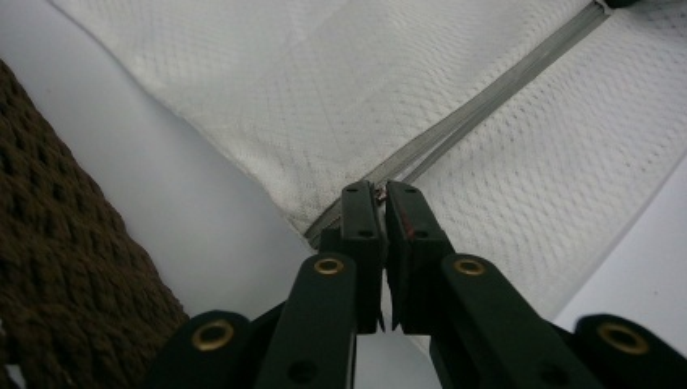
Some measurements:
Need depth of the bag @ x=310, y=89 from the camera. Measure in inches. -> 8.0 in.
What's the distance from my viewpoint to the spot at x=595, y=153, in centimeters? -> 18.1 cm.
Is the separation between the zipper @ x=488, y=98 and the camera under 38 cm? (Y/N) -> Y.
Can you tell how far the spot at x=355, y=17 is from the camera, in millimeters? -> 233 mm.
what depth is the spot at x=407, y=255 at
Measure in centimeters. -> 7.5 cm.
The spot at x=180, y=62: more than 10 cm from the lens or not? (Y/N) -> Y.
